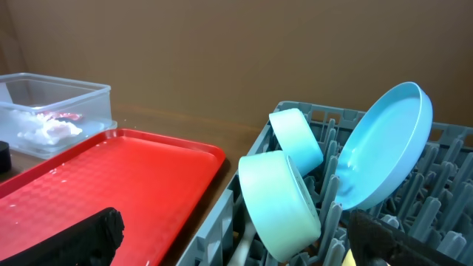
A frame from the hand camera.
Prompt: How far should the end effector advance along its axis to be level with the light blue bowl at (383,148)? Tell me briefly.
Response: 23.0 centimeters along the approach axis.

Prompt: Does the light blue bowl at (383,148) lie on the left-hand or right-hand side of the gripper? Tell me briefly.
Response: The light blue bowl at (383,148)? right.

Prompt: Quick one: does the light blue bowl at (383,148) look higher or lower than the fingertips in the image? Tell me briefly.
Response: In the image, the light blue bowl at (383,148) appears higher than the fingertips.

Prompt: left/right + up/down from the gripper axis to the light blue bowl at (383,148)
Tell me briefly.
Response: You'd move 21.1 centimeters to the right and 9.0 centimeters down.

